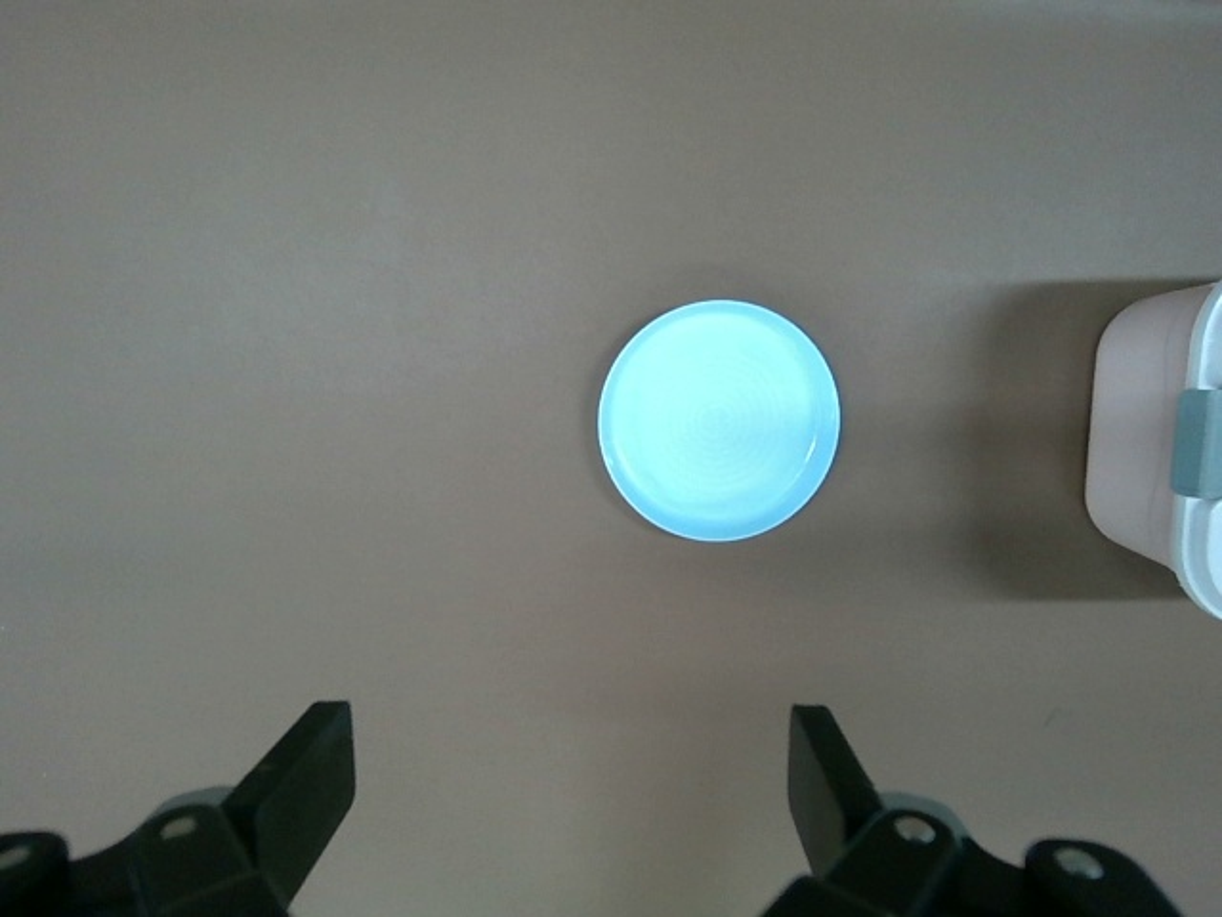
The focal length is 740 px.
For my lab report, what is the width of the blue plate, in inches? 7.3 inches
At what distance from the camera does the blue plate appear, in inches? 22.9 inches
